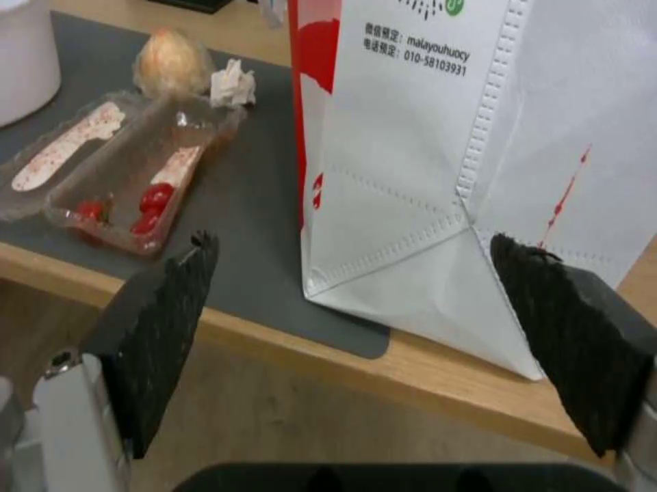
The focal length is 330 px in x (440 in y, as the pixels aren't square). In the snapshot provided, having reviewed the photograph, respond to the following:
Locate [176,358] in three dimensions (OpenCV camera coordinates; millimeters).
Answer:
(-43, 23, 92)

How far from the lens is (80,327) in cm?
109.9

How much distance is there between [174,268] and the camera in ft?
0.309

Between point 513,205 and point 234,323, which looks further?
point 234,323

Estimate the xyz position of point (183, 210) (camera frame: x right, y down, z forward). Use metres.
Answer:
(-0.149, -0.027, 0.337)

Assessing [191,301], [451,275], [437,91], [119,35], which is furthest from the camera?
[119,35]

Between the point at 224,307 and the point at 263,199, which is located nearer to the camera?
the point at 224,307

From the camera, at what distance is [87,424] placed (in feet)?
0.197

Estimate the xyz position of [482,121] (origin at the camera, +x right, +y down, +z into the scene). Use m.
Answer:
(0.084, -0.052, 0.184)

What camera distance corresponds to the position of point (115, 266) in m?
0.288

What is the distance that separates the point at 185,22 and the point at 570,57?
67.0cm

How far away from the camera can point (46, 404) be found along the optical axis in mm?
61

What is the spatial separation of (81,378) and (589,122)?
0.221 m

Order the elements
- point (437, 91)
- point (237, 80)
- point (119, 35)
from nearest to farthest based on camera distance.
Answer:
point (437, 91)
point (237, 80)
point (119, 35)

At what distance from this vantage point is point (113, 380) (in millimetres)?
70

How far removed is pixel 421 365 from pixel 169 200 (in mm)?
241

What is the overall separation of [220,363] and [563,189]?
110.5cm

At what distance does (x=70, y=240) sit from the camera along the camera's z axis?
0.299 metres

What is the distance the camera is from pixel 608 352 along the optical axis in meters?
0.077

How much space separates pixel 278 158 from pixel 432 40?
10.34 inches

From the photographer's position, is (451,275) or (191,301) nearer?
(191,301)

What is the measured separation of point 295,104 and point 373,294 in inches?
5.09

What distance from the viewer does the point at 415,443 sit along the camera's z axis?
1052mm
